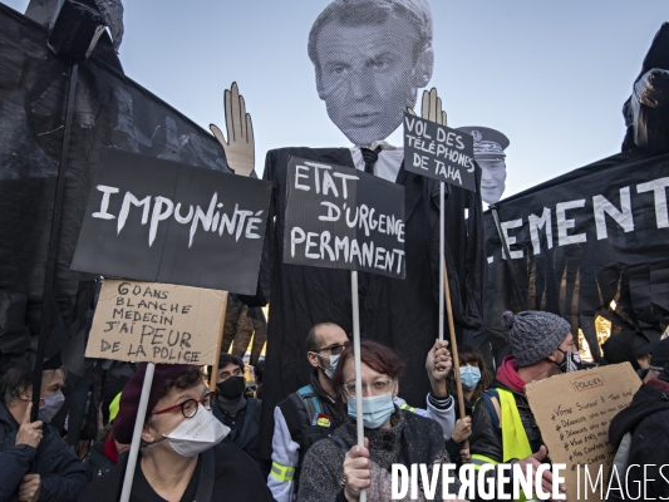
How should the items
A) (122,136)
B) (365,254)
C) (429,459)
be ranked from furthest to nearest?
(122,136), (365,254), (429,459)

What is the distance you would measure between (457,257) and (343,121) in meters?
1.54

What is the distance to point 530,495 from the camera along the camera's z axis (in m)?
2.24

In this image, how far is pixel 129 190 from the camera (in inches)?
87.9

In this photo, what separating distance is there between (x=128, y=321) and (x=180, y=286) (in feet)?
0.82

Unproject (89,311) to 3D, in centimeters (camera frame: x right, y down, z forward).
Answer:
(-182, 45, 406)

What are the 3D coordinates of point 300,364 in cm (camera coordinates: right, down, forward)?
(-25, 82, 395)

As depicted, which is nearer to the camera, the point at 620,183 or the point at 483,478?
the point at 483,478

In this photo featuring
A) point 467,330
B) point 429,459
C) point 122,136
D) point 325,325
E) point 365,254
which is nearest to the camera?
point 429,459

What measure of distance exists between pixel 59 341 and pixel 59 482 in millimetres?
1084

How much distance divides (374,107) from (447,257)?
4.87 feet

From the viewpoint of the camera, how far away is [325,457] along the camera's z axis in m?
2.06

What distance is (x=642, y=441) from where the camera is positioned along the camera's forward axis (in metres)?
2.10

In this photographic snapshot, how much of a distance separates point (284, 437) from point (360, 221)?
3.73 ft

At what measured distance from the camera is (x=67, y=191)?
147 inches

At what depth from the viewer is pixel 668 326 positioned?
14.8 feet

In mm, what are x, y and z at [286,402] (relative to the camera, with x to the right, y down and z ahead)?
(-247, 784, 2826)

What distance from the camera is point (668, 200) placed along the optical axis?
4.56 metres

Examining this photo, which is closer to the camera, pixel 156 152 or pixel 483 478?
pixel 483 478

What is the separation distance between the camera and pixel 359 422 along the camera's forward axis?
2.00 m

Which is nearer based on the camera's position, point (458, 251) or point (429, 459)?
point (429, 459)

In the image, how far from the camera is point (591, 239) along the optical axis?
5.20 m

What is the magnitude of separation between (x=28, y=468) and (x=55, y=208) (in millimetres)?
1384
